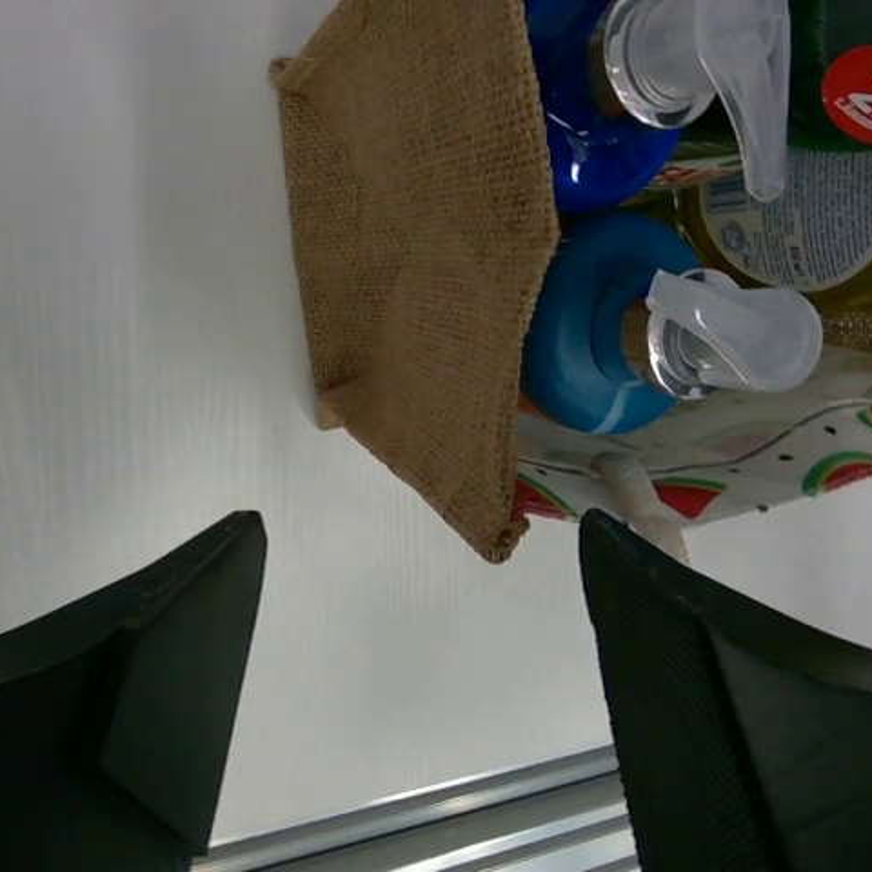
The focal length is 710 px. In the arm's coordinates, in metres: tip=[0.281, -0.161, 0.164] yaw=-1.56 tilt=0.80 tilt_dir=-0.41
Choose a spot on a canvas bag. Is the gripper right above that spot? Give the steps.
Canvas bag: pixel (411, 113)
Where the gripper would land: (278, 431)
Offset right in the picture ≈ 0.019 m
Offset up in the picture ≈ 0.096 m
Picture right, in the arm's axes = (cos(yaw), sin(yaw)) = (cos(-1.56), sin(-1.56)) = (0.011, -1.000)
Picture up, in the arm's axes = (-sin(yaw), cos(yaw)) = (1.000, 0.011)
Move = offset right × picture right + offset up × picture up = 0.019 × (0.011, -1.000) + 0.096 × (1.000, 0.011) = (0.096, -0.018) m
Goal = tip + move = (0.281, -0.161) + (0.096, -0.018) = (0.377, -0.179) m
Distance to move = √(0.096² + (-0.018)²) = 0.098 m
Lined up (within 0.02 m)? 0.098 ≥ 0.02, so no
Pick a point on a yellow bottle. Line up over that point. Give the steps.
Yellow bottle: pixel (867, 227)
Where the gripper would land: (278, 431)
Offset right in the picture ≈ 0.181 m
Offset up in the picture ≈ 0.073 m
Picture right, in the arm's axes = (cos(yaw), sin(yaw)) = (cos(-1.56), sin(-1.56)) = (0.011, -1.000)
Picture up, in the arm's axes = (-sin(yaw), cos(yaw)) = (1.000, 0.011)
Move = offset right × picture right + offset up × picture up = 0.181 × (0.011, -1.000) + 0.073 × (1.000, 0.011) = (0.075, -0.180) m
Goal = tip + move = (0.281, -0.161) + (0.075, -0.180) = (0.356, -0.341) m
Distance to move = √(0.075² + (-0.180)²) = 0.195 m
Lined up before the move (within 0.02 m)? 0.195 ≥ 0.02, so no
